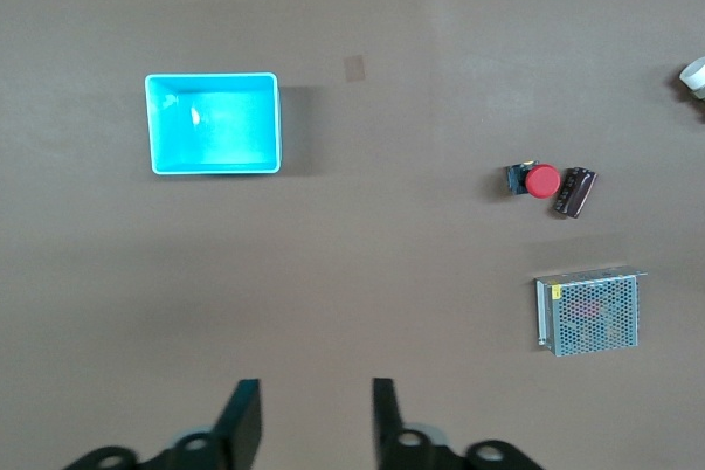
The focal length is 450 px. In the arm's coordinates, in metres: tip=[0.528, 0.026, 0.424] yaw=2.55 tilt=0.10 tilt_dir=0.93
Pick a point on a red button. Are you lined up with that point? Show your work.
Red button: at (543, 180)
Spot straight below the gripper: (338, 218)
Gap right in the image ~ 0.232 m
Gap up in the image ~ 0.051 m
Image right, in the arm's axes = (cos(yaw), sin(yaw)) = (cos(2.55), sin(2.55)) = (-0.830, 0.558)
Image up, in the arm's axes = (-sin(yaw), cos(yaw)) = (-0.558, -0.830)
Move = gap right * image right + gap up * image up = 0.232 * (-0.830, 0.558) + 0.051 * (-0.558, -0.830) = (-0.221, 0.087) m
Goal = tip + move = (0.528, 0.026) + (-0.221, 0.087) = (0.307, 0.113) m
Length of the move = sqrt((-0.221)**2 + 0.087**2) = 0.238 m
Lined up (within 0.02 m)? 0.238 >= 0.02, so no
